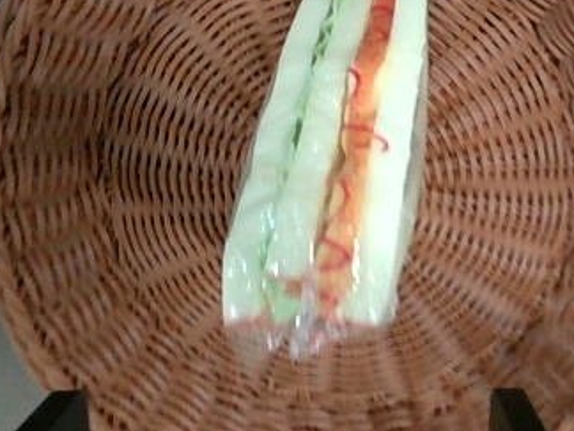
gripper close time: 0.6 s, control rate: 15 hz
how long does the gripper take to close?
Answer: the gripper takes 0.6 s to close.
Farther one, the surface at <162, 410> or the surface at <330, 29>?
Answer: Of the surface at <162, 410> and the surface at <330, 29>, the more distant from the viewpoint is the surface at <162, 410>.
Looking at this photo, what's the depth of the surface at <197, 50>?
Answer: The range from the camera to the surface at <197, 50> is 30.4 cm.
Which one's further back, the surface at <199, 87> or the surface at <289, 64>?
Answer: When the surface at <199, 87> and the surface at <289, 64> are compared by camera distance, the farther is the surface at <199, 87>.
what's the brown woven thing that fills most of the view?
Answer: a wicker basket
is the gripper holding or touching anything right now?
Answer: no, nothing
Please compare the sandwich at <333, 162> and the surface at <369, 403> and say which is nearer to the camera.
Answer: Of the surface at <369, 403> and the sandwich at <333, 162>, the one nearer the lens is the sandwich at <333, 162>.
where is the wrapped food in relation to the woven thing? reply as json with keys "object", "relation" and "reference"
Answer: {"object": "wrapped sandwich", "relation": "in", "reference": "wicker basket"}
